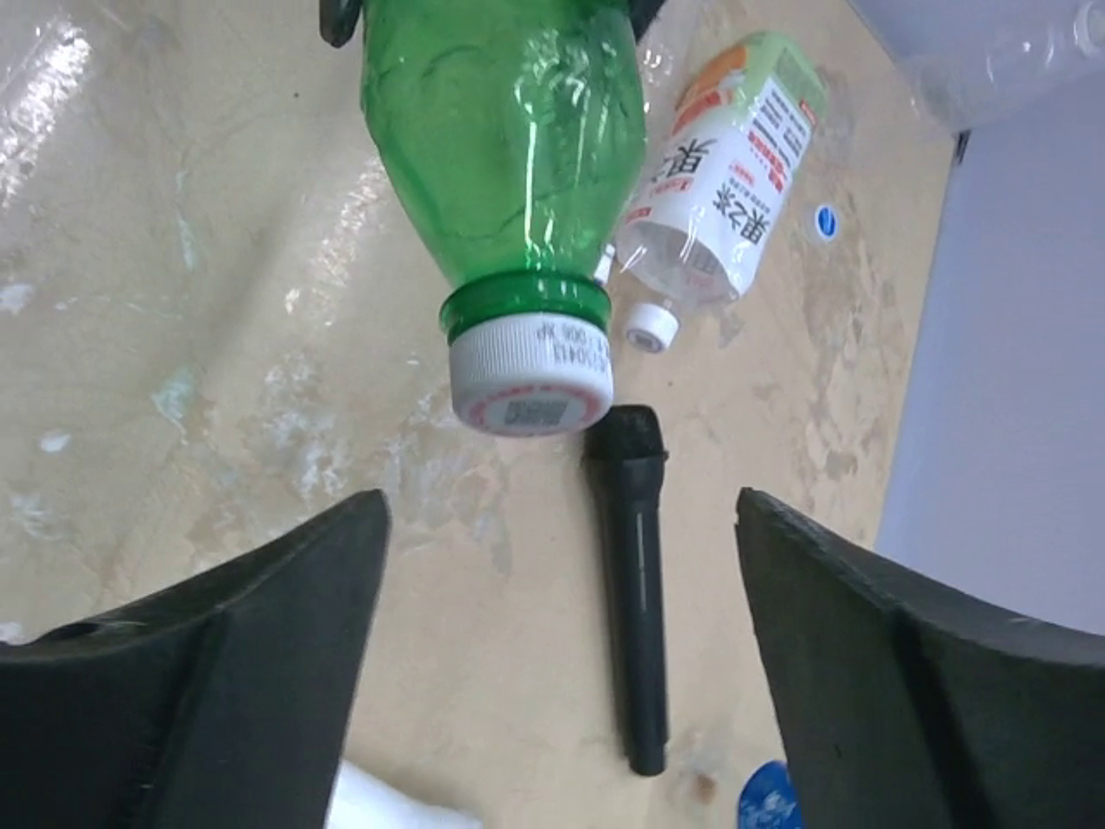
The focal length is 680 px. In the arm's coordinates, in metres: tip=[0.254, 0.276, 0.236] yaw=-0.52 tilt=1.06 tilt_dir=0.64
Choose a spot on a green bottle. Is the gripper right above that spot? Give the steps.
Green bottle: at (505, 107)
Going straight down, the gripper lands at: (297, 477)
Error right in the picture: about -0.028 m (measured in the arm's xy plane; from this camera angle, the point appears right of the landing spot)
Error up in the picture: about 0.073 m
Picture right, in the arm's axes = (cos(yaw), sin(yaw)) = (cos(-0.52), sin(-0.52)) = (0.868, -0.497)
Picture up, in the arm's axes = (-sin(yaw), cos(yaw)) = (0.497, 0.868)
Move = error right * picture right + error up * picture up = -0.028 * (0.868, -0.497) + 0.073 * (0.497, 0.868) = (0.012, 0.077) m
New position = tip + move = (0.254, 0.276) + (0.012, 0.077) = (0.266, 0.353) m
Distance to move = sqrt(0.012^2 + 0.077^2) = 0.078 m
Lined up (within 0.02 m)? 0.078 >= 0.02, so no
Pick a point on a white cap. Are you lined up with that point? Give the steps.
White cap: at (530, 375)
Going straight down, the gripper lands at: (297, 477)
Error right in the picture: about -0.026 m (measured in the arm's xy plane; from this camera angle, the point appears right of the landing spot)
Error up in the picture: about 0.024 m
Picture right, in the arm's axes = (cos(yaw), sin(yaw)) = (cos(-0.52), sin(-0.52)) = (0.868, -0.497)
Picture up, in the arm's axes = (-sin(yaw), cos(yaw)) = (0.497, 0.868)
Move = error right * picture right + error up * picture up = -0.026 * (0.868, -0.497) + 0.024 * (0.497, 0.868) = (-0.011, 0.034) m
New position = tip + move = (0.254, 0.276) + (-0.011, 0.034) = (0.243, 0.310) m
Distance to move = sqrt((-0.011)^2 + 0.034^2) = 0.036 m
Lined up (within 0.02 m)? 0.036 >= 0.02, so no
